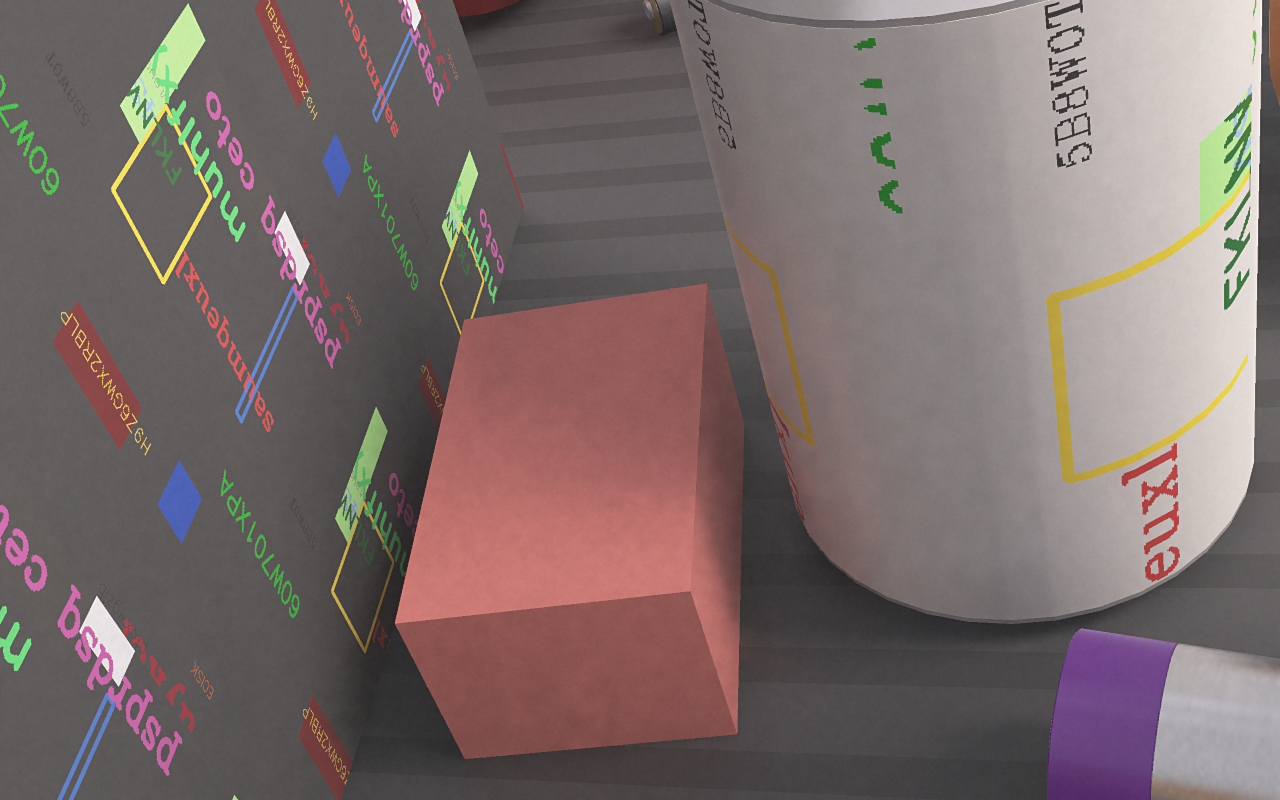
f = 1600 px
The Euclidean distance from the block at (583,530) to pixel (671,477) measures 1.5cm.
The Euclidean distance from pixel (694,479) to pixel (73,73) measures 10.1cm.
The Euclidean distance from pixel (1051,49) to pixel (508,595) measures 10.5cm.
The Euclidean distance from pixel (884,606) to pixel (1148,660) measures 5.6cm.
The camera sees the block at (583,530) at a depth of 23.2cm.
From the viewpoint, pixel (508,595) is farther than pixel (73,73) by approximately 3.1cm.
